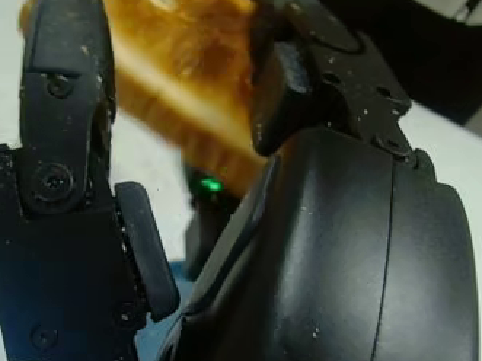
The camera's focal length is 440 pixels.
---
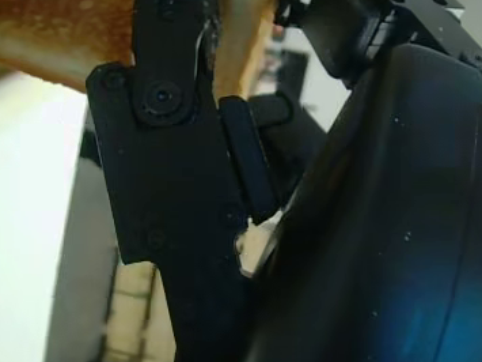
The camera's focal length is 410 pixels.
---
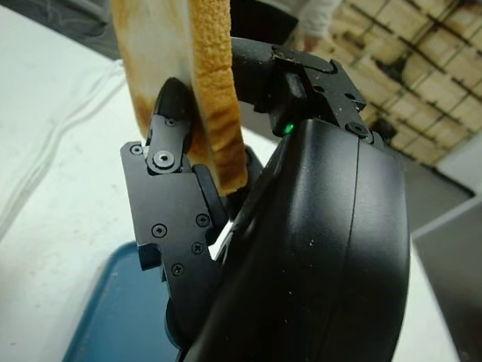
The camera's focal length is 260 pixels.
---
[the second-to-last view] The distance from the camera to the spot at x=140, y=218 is 75 mm.
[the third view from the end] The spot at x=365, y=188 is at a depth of 80 mm.
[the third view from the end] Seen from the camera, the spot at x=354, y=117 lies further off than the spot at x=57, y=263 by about 32 mm.
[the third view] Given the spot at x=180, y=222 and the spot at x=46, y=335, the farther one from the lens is the spot at x=46, y=335.
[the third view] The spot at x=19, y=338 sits 175 mm from the camera.
